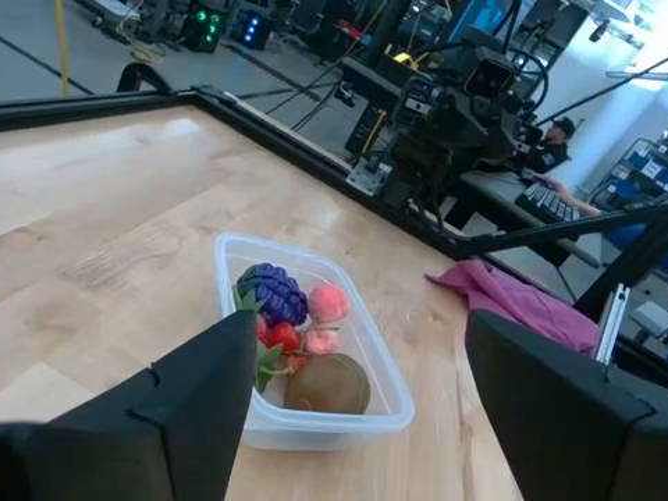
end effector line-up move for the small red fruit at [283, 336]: Left 0.042m, then down 0.114m
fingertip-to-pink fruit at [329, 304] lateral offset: Left 0.008m
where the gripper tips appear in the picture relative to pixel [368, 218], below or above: Below
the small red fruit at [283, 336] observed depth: 0.331m
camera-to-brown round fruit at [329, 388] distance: 0.275m
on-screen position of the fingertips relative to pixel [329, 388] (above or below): Above
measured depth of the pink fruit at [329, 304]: 0.352m
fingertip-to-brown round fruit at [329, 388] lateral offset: Left 0.008m
